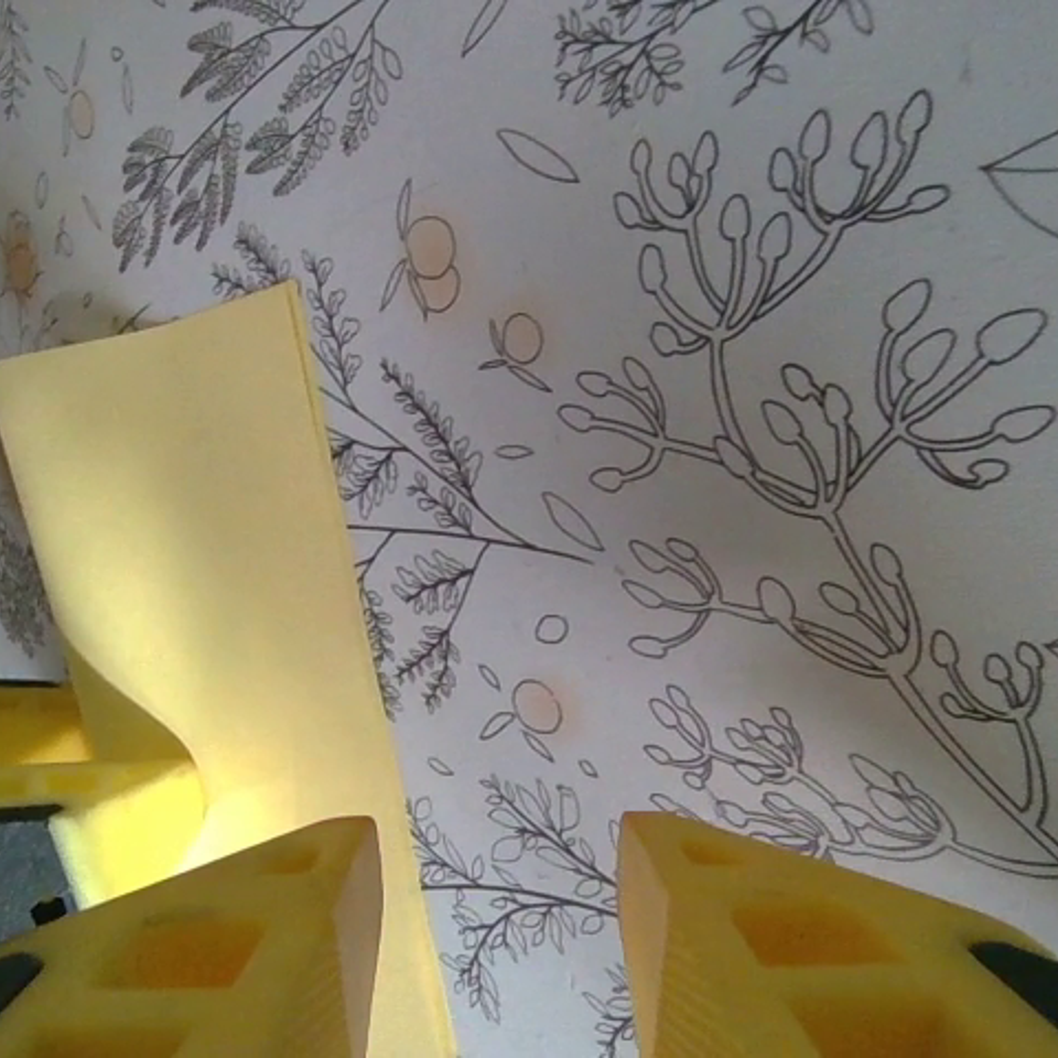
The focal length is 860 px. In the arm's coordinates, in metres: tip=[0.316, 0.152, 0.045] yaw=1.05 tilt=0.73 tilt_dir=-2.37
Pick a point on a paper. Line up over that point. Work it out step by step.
Paper: pixel (166, 450)
Spot straight below the gripper: (659, 737)
Gap right in the picture ≈ -0.110 m
Gap up in the picture ≈ 0.030 m
Picture right, in the arm's axes = (cos(yaw), sin(yaw)) = (cos(1.05), sin(1.05)) = (0.498, 0.867)
Picture up, in the arm's axes = (-sin(yaw), cos(yaw)) = (-0.867, 0.498)
Move = gap right × picture right + gap up × picture up = -0.110 × (0.498, 0.867) + 0.030 × (-0.867, 0.498) = (-0.081, -0.080) m
New position = tip + move = (0.316, 0.152) + (-0.081, -0.080) = (0.235, 0.072) m
Length of the move = √((-0.081)² + (-0.080)²) = 0.114 m
Lined up already (within 0.02 m)? 0.114 ≥ 0.02, so no
